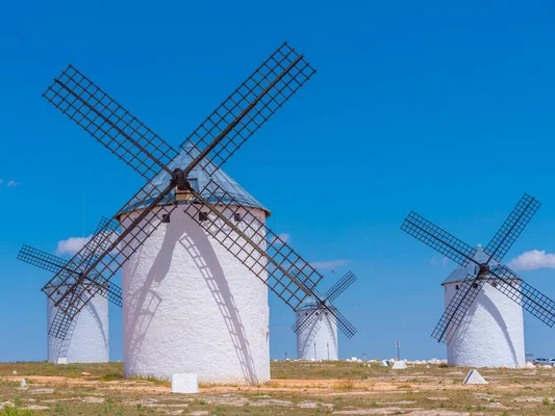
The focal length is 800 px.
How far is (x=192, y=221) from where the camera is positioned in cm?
2285

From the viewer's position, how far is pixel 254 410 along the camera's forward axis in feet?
51.1

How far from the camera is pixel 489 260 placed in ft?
124

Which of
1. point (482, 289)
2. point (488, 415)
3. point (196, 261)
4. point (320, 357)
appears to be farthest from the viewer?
point (320, 357)

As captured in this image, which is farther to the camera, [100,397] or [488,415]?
[100,397]

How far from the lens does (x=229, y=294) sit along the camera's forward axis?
74.7 ft

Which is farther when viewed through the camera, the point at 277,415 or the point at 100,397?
the point at 100,397

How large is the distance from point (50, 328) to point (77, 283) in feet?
61.8

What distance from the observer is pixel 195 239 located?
22.8 meters

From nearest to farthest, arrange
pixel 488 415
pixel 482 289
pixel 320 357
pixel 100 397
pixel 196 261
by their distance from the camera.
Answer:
pixel 488 415 → pixel 100 397 → pixel 196 261 → pixel 482 289 → pixel 320 357

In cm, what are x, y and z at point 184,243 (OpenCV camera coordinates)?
(-264, 102, 2277)

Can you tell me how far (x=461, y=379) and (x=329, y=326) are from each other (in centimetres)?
3053

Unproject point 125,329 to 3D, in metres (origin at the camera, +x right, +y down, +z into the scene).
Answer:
(-4.58, 3.65, 24.08)

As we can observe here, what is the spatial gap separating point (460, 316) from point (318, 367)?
729 centimetres

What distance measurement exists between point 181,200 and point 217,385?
17.3 feet

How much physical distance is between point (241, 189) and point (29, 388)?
27.2 feet

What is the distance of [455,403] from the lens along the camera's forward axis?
16.8 meters

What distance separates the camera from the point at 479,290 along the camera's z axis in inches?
1483

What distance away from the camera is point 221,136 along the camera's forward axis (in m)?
22.4

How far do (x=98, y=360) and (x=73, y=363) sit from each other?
2077mm

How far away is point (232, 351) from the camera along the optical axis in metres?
22.7

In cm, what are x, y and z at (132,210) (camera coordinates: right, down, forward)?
(-426, 8, 2354)

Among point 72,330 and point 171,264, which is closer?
point 171,264
